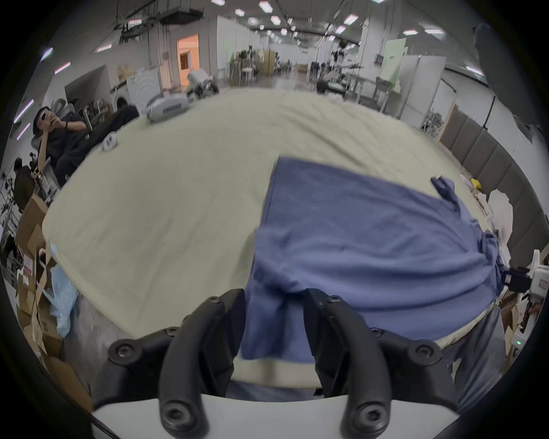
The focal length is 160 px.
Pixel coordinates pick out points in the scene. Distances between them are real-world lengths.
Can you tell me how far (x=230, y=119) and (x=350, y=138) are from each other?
0.329 m

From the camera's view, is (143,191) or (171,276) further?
(143,191)

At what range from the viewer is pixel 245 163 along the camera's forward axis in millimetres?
256

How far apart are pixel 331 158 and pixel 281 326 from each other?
11.34 inches

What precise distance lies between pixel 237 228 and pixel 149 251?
113 mm

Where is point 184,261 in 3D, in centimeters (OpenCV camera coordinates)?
(-9.5, 4.4, 15.1)

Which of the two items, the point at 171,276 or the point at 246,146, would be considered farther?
the point at 246,146

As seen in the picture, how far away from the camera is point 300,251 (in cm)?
16.6

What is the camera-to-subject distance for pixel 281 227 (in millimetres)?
183

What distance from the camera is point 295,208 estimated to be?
204 mm

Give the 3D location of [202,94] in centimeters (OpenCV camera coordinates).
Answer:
(-37.4, -65.0, 61.7)

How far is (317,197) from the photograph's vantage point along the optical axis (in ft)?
0.722

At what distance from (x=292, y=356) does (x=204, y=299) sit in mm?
96

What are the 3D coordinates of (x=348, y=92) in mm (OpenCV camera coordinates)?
(1842, -3202, 2979)

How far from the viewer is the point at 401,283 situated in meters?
0.148

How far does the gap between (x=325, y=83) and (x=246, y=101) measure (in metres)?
3.610

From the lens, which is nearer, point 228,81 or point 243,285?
point 243,285

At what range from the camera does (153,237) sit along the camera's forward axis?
163mm

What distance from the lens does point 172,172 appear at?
0.238 m

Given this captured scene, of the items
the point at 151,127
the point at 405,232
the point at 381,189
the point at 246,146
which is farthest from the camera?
the point at 151,127

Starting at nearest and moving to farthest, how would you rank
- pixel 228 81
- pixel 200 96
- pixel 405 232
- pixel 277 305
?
1. pixel 277 305
2. pixel 405 232
3. pixel 200 96
4. pixel 228 81

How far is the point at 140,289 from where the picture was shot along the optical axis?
0.408 ft

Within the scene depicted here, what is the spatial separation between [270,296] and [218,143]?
300mm
